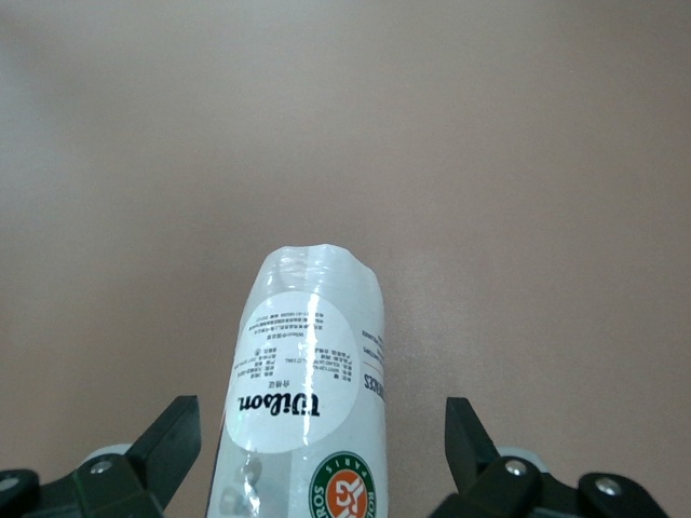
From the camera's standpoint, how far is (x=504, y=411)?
221mm

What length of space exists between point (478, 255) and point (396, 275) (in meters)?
0.057

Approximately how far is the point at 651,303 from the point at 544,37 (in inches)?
12.85

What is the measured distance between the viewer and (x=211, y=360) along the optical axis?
0.852 feet

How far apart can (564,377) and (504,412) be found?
0.040 meters

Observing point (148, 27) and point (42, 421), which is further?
point (148, 27)

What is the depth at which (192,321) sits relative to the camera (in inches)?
10.98

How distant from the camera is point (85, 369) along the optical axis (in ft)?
0.873

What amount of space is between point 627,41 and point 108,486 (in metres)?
0.535

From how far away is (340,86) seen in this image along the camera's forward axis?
1.401 feet

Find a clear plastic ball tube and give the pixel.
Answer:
(308, 400)

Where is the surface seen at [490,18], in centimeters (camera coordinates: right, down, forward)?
(16.2, -28.0, 47.4)

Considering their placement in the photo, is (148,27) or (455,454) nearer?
(455,454)

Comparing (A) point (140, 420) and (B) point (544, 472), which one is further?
(A) point (140, 420)

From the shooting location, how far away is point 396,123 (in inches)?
14.91

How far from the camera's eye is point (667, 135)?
32.8cm

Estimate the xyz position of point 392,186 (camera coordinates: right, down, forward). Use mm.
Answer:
(34, -61, 331)

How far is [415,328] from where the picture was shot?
25.6 cm
